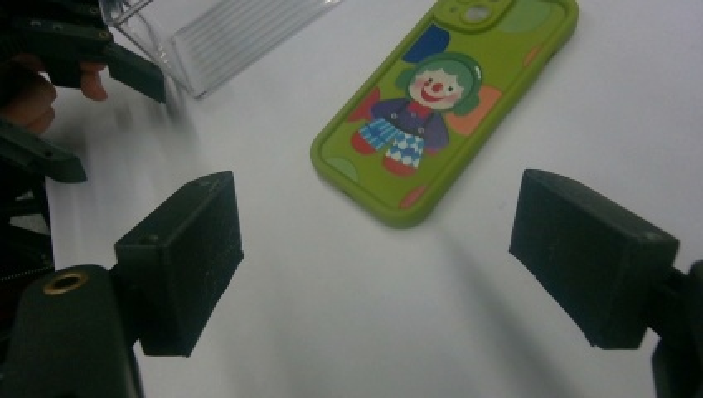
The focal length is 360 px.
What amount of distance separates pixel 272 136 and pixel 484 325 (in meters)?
0.161

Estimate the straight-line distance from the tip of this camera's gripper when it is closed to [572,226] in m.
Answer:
0.052

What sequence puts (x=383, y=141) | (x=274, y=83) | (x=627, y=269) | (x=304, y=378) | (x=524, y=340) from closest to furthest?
(x=627, y=269)
(x=524, y=340)
(x=304, y=378)
(x=383, y=141)
(x=274, y=83)

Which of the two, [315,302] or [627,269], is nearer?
[627,269]

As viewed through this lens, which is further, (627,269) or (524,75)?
(524,75)

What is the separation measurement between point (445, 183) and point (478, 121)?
0.035 m

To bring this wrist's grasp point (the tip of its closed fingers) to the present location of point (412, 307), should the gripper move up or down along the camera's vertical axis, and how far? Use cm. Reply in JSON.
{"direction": "down", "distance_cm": 3.9}

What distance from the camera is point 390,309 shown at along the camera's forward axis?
16.0cm

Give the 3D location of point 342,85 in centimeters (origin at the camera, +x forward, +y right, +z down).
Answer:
(22.5, -0.5, -7.2)

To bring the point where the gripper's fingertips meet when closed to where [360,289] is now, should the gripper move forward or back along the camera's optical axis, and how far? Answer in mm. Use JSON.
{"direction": "forward", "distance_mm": 56}

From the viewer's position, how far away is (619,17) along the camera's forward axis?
180 mm

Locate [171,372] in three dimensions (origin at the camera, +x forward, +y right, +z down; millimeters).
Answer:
(184, -92, 89)

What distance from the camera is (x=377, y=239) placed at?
0.575ft

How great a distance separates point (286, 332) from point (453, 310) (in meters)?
0.079

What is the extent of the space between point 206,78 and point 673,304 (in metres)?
0.289

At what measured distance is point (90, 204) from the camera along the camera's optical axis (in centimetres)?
26.2

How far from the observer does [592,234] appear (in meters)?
0.076

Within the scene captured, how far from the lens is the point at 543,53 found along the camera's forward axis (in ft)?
0.580

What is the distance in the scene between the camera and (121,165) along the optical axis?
269mm

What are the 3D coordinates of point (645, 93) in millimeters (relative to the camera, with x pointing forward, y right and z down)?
(161, 133, -48)

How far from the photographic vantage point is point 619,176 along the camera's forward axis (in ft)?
0.493

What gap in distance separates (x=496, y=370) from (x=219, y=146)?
20.4cm

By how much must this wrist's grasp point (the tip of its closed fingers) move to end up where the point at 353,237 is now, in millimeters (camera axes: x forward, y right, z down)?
(68, -7, 11)

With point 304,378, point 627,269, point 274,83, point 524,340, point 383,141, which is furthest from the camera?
point 274,83

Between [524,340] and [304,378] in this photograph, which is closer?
[524,340]

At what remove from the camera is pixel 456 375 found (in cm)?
14.1

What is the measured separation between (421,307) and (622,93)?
0.134 metres
